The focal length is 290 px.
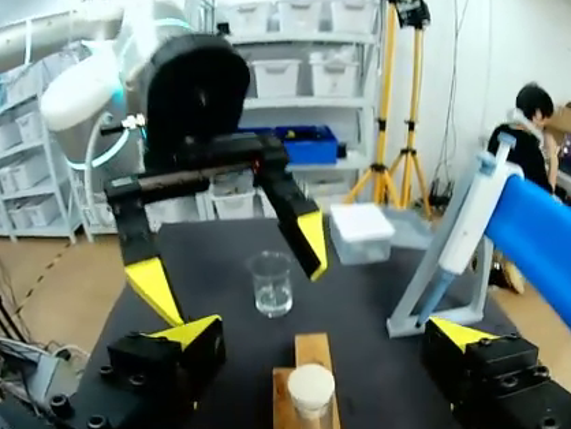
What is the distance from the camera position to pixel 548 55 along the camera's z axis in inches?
68.22

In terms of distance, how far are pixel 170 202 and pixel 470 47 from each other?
9.110 feet

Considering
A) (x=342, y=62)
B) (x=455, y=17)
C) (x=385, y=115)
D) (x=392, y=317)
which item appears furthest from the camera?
(x=455, y=17)

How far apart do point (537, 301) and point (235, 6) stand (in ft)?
8.705

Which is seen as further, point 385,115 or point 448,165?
point 448,165

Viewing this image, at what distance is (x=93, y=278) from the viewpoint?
1684 mm

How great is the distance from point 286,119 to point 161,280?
7.420 feet

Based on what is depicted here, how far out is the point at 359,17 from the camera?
1.406 m

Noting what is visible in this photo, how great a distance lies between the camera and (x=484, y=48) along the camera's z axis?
6.007 feet

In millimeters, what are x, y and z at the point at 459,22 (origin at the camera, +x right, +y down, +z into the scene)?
(1426, -1698, 1743)

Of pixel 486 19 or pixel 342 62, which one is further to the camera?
pixel 486 19

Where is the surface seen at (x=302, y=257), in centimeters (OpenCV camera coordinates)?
(1.1, 2.8, 18.4)

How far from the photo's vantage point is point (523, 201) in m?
0.189

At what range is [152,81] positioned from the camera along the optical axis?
139mm

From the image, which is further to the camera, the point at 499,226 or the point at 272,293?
the point at 272,293

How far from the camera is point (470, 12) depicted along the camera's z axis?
169.0 centimetres

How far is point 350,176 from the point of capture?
2.298m

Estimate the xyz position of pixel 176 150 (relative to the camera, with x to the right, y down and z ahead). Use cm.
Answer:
(-7.5, -4.3, 18.3)

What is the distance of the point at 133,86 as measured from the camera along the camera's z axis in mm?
208

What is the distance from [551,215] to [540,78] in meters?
3.300

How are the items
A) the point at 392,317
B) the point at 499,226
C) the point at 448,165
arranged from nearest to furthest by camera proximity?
the point at 499,226 → the point at 392,317 → the point at 448,165

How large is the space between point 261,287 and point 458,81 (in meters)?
2.548

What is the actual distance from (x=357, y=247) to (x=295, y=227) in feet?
1.203
